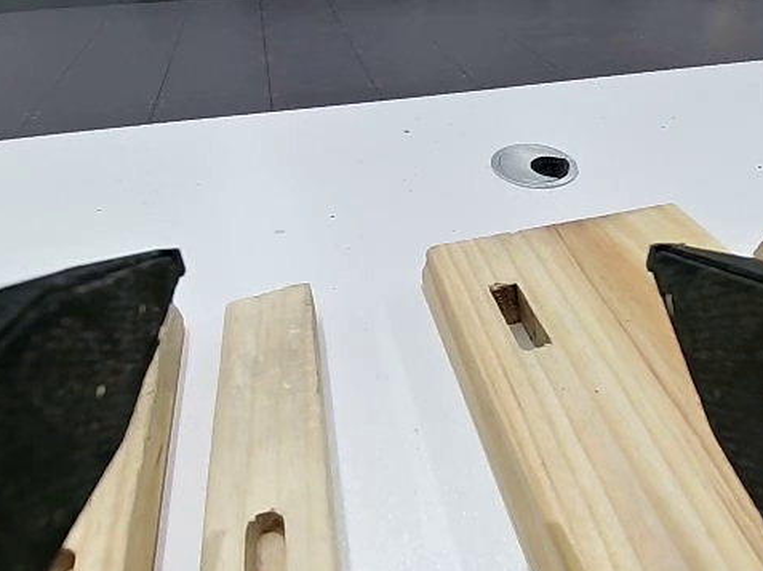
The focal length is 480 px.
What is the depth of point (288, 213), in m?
0.318
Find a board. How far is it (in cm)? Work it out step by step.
Position in the image: (269, 554)
Endpoints: (211, 449), (328, 449)
Size in the image = 328 − 211 = 117 px
Actual size ≈ 3.9 cm
Distance = focal length × actual size ÷ size in the image = 480 × 3.9 ÷ 117 = 16.0 cm
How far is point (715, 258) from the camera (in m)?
0.081
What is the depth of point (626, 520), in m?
0.145
